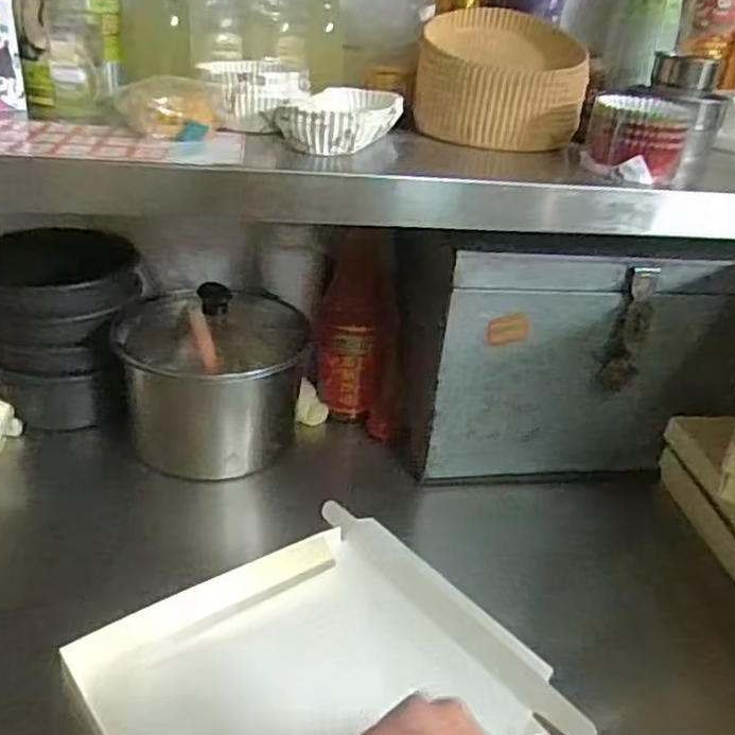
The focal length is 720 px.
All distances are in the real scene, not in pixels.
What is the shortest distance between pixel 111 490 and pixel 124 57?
1.383 ft

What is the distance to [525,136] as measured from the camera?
0.612m

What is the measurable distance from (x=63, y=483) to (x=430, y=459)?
0.371 meters

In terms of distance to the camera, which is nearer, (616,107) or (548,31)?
(616,107)

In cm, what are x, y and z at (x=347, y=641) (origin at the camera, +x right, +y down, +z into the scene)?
(-1.5, 20.6, 53.9)

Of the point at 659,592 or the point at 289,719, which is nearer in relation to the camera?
the point at 289,719

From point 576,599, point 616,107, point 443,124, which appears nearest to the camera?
point 616,107

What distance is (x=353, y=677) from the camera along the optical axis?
519 mm

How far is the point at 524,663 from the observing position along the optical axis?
0.509m

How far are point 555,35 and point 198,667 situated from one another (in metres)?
0.621

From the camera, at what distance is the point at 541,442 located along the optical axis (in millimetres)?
711

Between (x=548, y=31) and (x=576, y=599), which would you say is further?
(x=576, y=599)

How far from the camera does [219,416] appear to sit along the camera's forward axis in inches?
28.75

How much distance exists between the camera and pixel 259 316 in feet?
2.522

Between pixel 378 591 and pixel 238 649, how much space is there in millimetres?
118

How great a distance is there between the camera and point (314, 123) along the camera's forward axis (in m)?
0.535

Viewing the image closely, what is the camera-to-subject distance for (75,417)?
740 mm

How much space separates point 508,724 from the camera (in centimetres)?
49.4

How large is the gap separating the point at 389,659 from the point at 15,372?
18.23 inches

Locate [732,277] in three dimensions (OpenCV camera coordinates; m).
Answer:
(0.326, -0.081, 0.640)

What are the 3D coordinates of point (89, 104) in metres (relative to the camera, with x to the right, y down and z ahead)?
(-0.239, -0.226, 0.617)

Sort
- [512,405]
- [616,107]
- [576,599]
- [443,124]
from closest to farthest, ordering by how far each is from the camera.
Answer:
[616,107], [443,124], [512,405], [576,599]

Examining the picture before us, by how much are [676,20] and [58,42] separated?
1.919 ft
